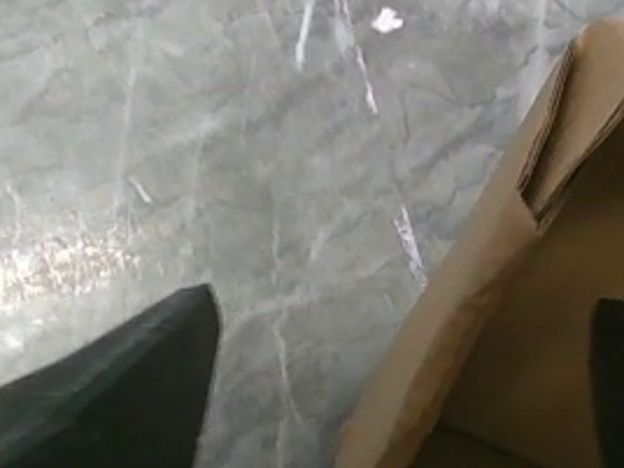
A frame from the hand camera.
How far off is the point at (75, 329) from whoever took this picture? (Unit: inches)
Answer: 7.5
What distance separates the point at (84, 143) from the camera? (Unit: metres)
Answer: 0.196
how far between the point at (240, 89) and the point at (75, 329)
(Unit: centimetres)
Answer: 6.0
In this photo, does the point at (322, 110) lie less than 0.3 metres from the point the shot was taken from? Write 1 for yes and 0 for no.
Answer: 1
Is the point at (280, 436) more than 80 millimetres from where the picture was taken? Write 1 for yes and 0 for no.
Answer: 1
